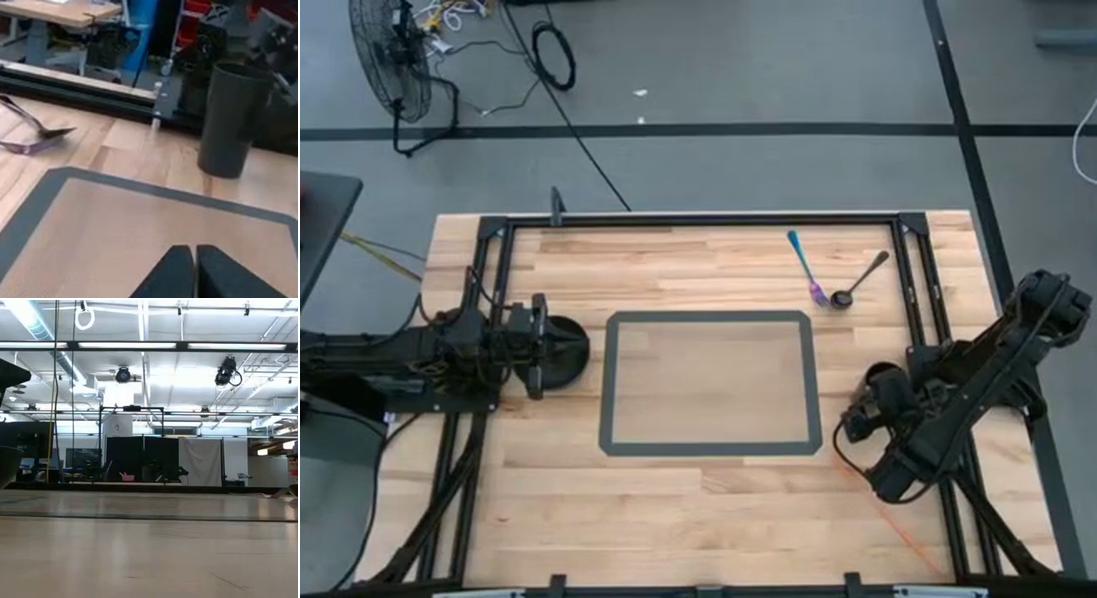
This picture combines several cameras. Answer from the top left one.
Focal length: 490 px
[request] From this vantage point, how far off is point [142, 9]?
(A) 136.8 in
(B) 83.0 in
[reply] (A)
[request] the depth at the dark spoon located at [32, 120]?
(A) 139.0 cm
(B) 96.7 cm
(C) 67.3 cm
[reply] (C)
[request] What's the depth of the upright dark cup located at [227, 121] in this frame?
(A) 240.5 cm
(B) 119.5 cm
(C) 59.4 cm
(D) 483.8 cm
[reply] (C)
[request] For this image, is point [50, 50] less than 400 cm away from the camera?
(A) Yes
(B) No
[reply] (A)
